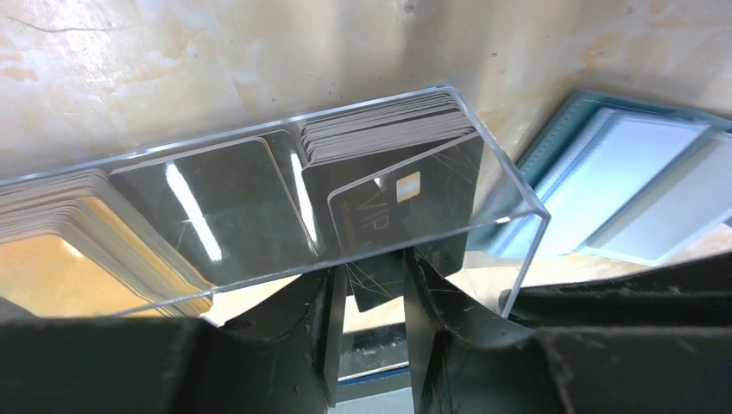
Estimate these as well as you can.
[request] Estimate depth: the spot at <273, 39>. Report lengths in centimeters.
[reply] about 10.9 centimeters
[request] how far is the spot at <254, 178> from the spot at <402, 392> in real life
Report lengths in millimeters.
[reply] about 357 millimeters
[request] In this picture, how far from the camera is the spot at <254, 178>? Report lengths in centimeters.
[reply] about 12.6 centimeters
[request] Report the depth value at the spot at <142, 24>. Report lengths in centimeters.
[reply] about 9.9 centimeters
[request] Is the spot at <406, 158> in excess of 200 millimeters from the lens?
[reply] no
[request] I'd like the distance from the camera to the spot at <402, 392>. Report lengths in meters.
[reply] about 0.404 meters
